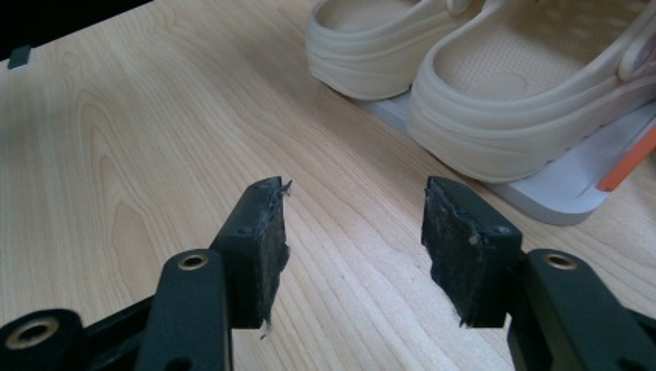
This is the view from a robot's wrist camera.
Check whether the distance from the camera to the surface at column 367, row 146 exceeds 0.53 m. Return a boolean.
false
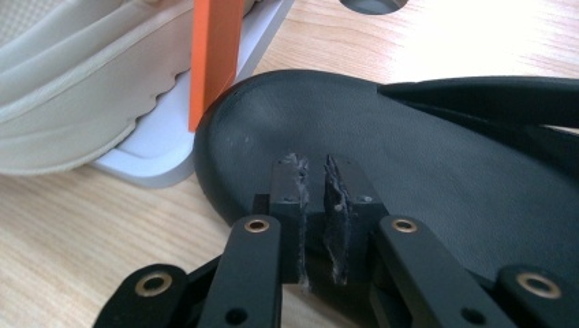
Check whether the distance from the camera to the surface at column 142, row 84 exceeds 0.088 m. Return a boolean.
true
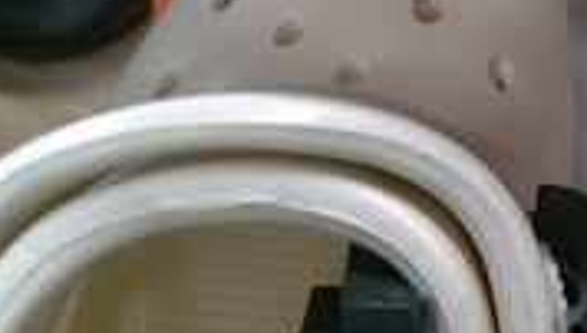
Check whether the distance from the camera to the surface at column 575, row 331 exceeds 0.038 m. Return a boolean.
true
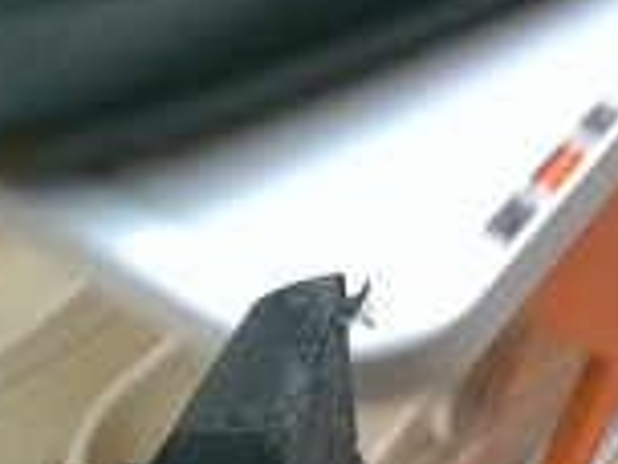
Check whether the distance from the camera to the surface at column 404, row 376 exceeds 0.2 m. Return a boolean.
false
